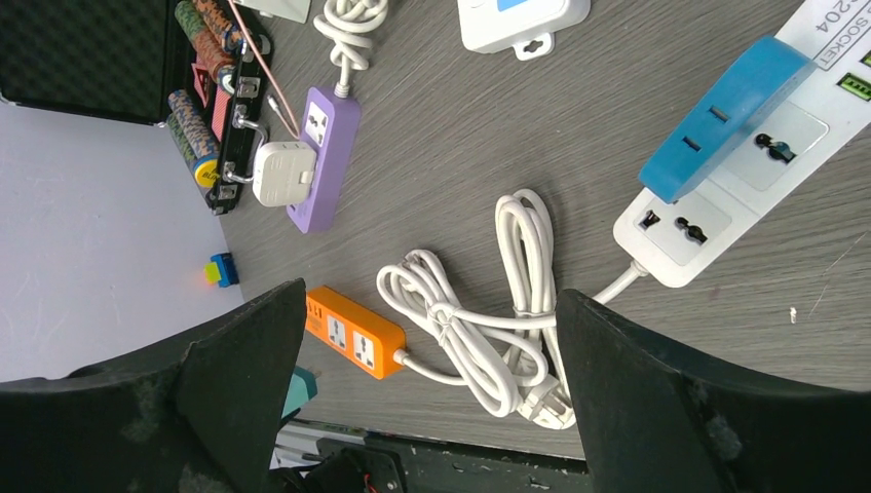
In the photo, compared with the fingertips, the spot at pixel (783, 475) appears lower.
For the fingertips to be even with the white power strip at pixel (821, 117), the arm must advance 71 millimetres.
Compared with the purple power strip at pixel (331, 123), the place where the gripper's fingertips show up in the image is lower.
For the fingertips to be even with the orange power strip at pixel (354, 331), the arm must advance 145 millimetres.
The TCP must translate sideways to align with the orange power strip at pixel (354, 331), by 84 millimetres left.
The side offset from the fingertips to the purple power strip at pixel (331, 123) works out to 98 millimetres left.
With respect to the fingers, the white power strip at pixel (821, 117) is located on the right.
